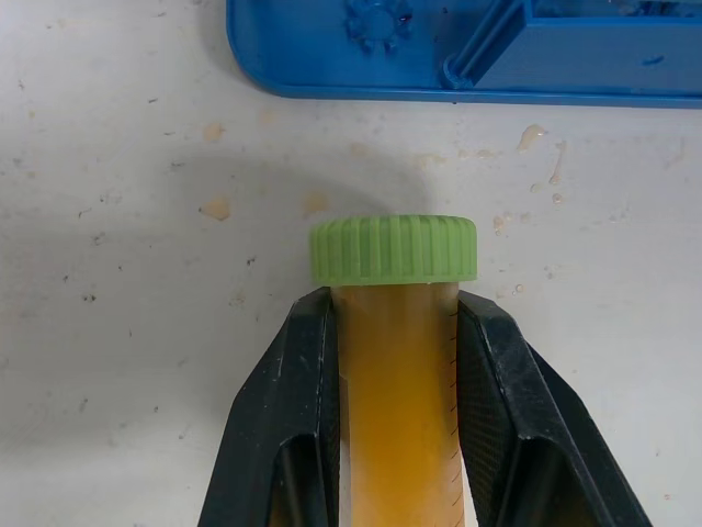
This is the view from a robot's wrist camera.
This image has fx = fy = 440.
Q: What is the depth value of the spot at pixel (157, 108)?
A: 0.105 metres
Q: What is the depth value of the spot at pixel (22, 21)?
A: 0.103 metres
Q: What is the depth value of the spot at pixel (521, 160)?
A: 0.114 metres
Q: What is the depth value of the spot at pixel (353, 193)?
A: 0.109 metres
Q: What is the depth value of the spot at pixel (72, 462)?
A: 0.103 metres
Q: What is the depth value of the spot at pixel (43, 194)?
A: 0.102 metres
